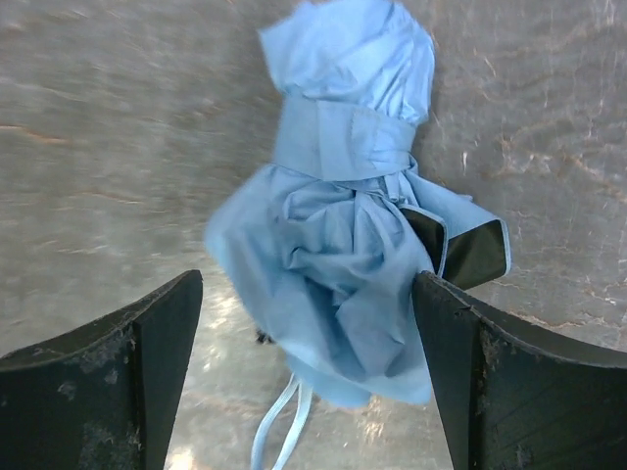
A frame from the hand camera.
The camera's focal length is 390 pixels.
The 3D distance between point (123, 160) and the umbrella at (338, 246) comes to 15.4 centimeters.
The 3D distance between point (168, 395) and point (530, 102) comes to 21.8 centimeters.
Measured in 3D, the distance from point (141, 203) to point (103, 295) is 6.2 centimeters.
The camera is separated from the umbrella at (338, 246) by 14.8 centimeters.
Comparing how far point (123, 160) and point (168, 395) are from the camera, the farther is point (123, 160).
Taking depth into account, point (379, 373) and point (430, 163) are 11.9 centimeters apart.
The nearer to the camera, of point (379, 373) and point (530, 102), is point (379, 373).
